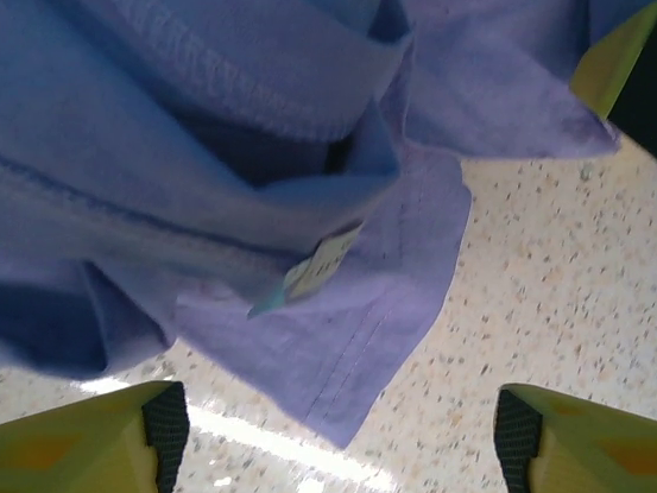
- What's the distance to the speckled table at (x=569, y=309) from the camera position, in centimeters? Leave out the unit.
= 20.1
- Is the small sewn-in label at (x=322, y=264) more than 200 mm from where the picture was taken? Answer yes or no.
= No.
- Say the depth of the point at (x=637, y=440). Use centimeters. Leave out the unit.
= 6.9
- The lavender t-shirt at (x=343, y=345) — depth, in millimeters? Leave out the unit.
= 176
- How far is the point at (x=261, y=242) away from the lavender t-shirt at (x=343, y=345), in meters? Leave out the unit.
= 0.096
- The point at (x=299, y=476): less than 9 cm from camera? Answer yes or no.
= No.
